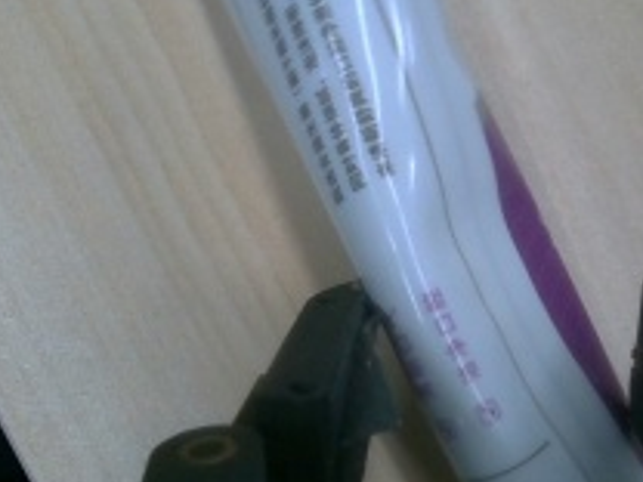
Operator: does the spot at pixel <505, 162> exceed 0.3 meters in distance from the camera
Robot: Nope.
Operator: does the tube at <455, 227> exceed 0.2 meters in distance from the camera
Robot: Nope.
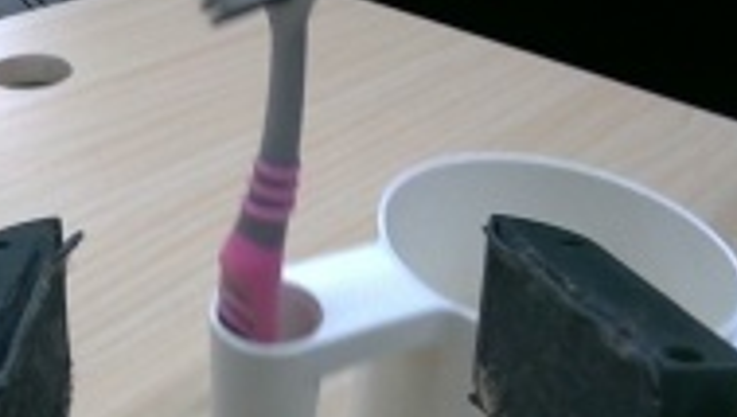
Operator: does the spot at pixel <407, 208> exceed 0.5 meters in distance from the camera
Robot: Nope.
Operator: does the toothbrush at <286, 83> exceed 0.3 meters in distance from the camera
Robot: Nope.
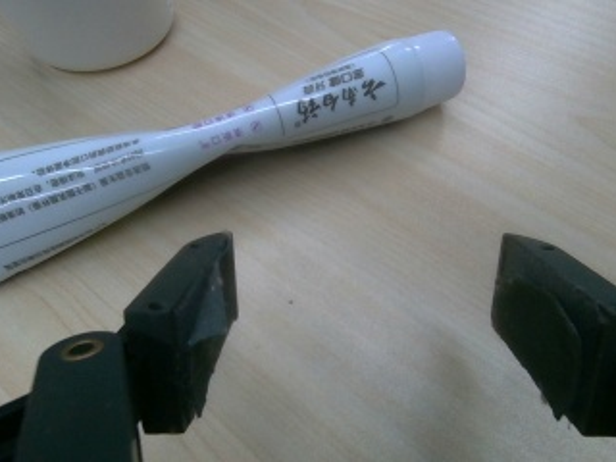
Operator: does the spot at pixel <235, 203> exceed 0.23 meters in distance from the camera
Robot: Nope.
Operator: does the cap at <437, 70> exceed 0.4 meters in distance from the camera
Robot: Nope.
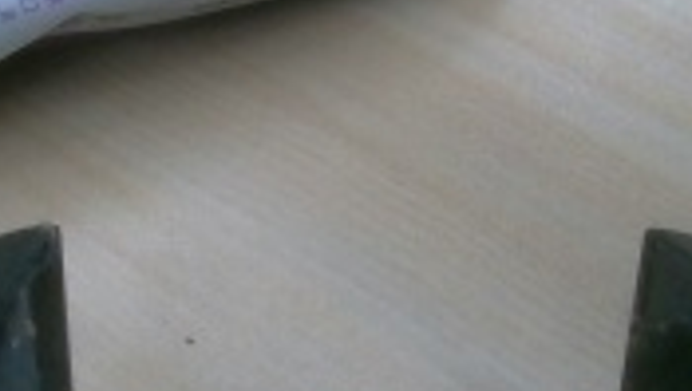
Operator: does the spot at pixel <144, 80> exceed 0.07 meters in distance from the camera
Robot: Yep.
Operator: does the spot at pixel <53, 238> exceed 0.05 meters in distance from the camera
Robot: Yep.
